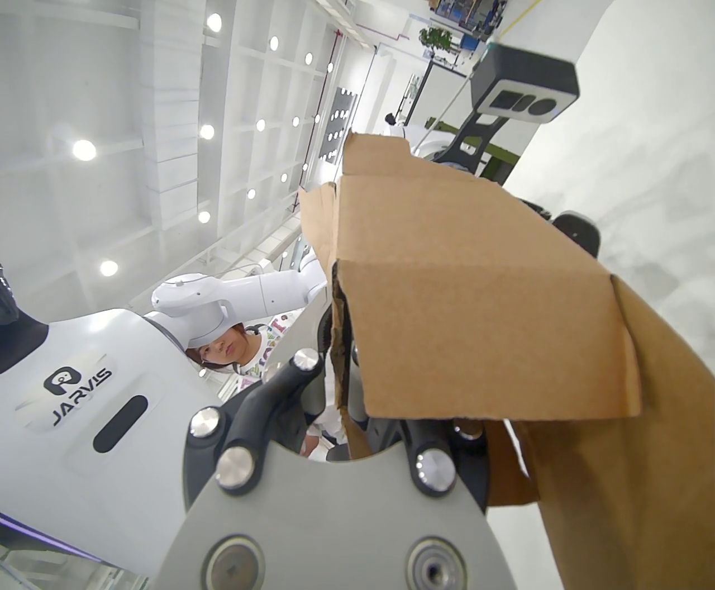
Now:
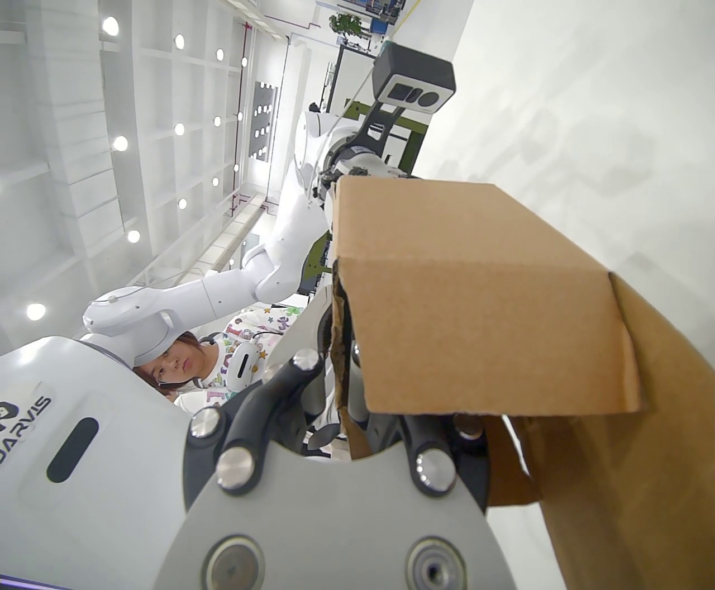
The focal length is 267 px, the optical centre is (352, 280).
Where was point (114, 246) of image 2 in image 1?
[186, 223]
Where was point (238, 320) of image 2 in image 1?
[284, 317]
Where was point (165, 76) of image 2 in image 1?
[256, 75]
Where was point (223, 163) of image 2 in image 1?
[294, 161]
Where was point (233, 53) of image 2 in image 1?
[320, 59]
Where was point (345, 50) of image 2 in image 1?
[433, 64]
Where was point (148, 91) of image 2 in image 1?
[239, 87]
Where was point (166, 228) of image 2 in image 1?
[234, 213]
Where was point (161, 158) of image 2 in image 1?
[241, 149]
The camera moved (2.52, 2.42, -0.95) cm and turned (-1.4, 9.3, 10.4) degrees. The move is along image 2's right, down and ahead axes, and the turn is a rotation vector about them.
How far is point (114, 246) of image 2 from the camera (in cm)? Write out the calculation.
Same point in image 1: (186, 223)
Lens distortion: too large to triangulate
Depth ≈ 411.2 cm
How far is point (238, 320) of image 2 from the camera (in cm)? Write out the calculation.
Same point in image 1: (284, 317)
Lens distortion: small
Corrected for the turn = (284, 317) rotated by (1.4, -9.3, -10.4) degrees = (244, 329)
Disparity in y = 329 - 320 = 9 px, too small to triangulate
Depth ≈ 93.5 cm
